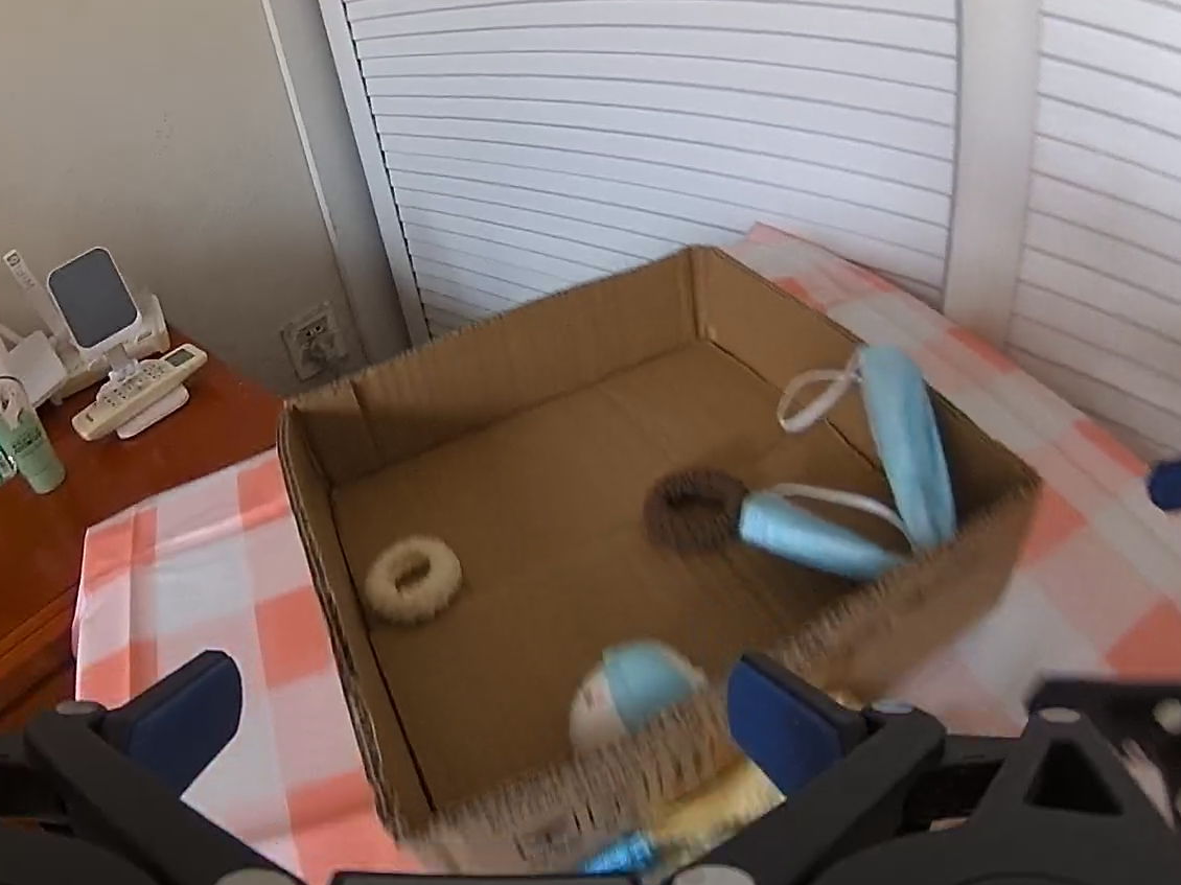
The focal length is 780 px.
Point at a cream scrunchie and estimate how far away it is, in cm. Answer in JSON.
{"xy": [414, 582], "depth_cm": 34.8}
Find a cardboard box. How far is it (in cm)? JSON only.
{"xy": [326, 443], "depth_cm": 40.1}
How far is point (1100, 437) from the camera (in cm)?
33.7
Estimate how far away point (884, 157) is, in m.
0.469
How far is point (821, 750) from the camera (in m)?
0.100
